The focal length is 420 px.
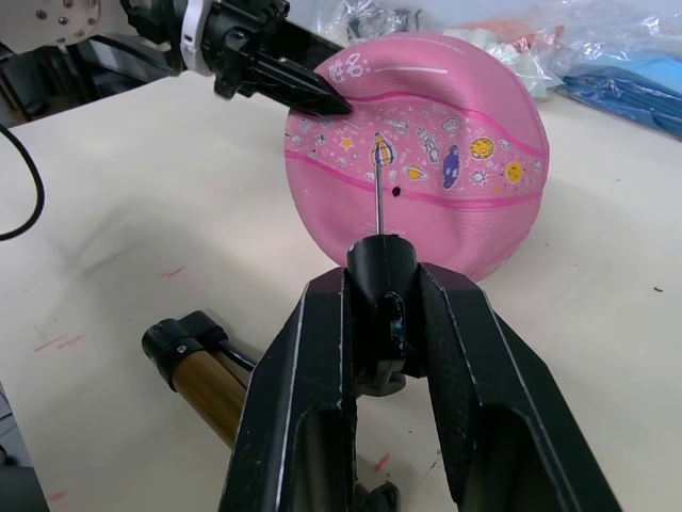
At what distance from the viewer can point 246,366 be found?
262mm

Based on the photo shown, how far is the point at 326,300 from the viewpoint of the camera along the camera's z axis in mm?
77

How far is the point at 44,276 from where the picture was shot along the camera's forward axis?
1.164 ft

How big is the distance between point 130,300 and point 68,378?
71 mm

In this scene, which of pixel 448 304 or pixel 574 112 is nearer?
pixel 448 304

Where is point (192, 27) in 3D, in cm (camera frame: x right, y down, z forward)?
(-9.4, -14.2, 26.0)

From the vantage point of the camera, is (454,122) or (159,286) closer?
(454,122)

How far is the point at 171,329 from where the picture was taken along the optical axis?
0.266m

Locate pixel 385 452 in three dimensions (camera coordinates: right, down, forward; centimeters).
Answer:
(2.3, 10.4, 21.9)

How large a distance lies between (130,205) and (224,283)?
0.178m

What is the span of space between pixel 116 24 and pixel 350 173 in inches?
7.16

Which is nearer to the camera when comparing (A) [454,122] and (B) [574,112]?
(A) [454,122]

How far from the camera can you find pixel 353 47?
255 millimetres

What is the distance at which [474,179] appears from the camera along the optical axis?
0.218 meters

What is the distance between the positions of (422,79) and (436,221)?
7.9cm

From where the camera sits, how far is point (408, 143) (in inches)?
9.91

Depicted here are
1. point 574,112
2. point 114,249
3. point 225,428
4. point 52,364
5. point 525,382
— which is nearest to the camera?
point 525,382

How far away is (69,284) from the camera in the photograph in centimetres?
34.5

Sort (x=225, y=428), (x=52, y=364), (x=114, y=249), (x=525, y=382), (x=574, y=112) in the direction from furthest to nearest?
(x=574, y=112) > (x=114, y=249) > (x=52, y=364) > (x=225, y=428) > (x=525, y=382)

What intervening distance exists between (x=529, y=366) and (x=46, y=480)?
26.5 cm

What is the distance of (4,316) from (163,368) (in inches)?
6.82

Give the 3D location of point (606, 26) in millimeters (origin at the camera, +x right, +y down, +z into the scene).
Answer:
(371, -318, 577)

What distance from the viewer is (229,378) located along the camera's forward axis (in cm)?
23.9
